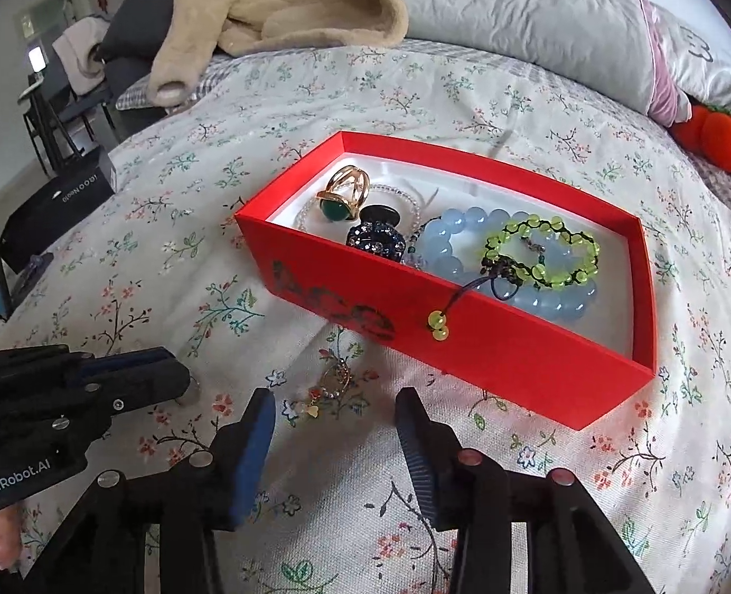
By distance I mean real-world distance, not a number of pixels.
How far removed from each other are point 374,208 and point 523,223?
6.7cm

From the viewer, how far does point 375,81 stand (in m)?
0.399

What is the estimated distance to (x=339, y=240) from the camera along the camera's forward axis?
152 mm

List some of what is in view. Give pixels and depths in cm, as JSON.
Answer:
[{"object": "loose earring", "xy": [329, 388], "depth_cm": 14.4}]

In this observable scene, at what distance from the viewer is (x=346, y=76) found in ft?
1.370

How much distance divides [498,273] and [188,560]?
125 millimetres

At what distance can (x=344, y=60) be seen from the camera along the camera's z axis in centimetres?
41.5

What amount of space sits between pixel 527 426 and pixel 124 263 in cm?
27.8

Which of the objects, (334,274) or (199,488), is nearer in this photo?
(199,488)

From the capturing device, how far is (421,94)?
1.221ft

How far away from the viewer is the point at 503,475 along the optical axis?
68 millimetres

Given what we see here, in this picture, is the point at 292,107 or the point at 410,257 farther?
the point at 292,107

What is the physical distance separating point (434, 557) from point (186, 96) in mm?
952

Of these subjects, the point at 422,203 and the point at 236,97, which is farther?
the point at 236,97

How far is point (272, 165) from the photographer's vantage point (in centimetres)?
26.3

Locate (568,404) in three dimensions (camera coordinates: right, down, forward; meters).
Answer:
(0.083, 0.041, 0.107)

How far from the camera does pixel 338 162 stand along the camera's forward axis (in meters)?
0.184

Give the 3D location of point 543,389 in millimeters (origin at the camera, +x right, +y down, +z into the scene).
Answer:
(71, 35, 110)
